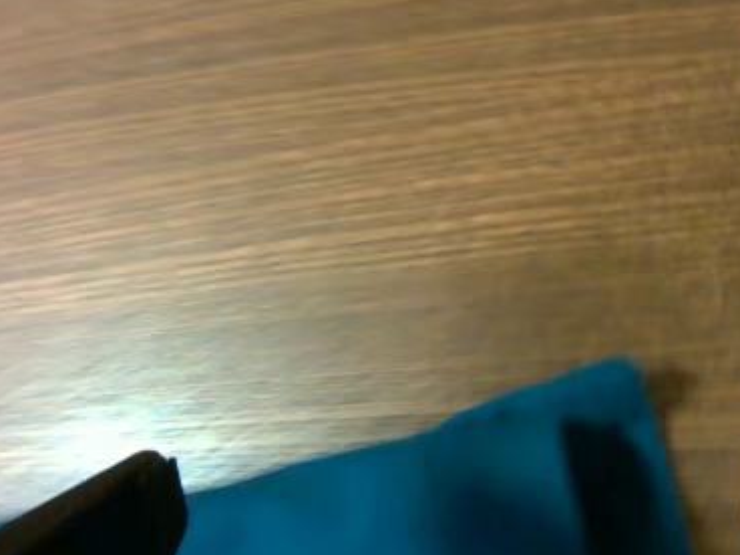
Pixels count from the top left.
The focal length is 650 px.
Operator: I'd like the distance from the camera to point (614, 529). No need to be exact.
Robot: 0.12 meters
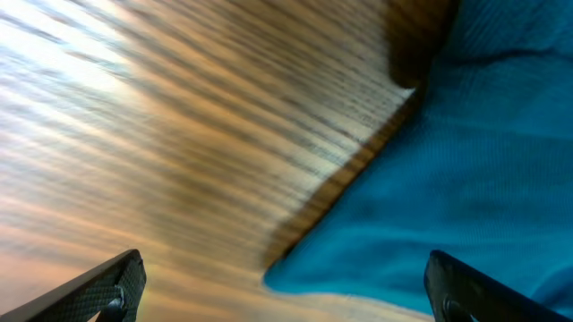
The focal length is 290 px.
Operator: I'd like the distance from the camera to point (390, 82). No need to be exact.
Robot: 0.08 meters
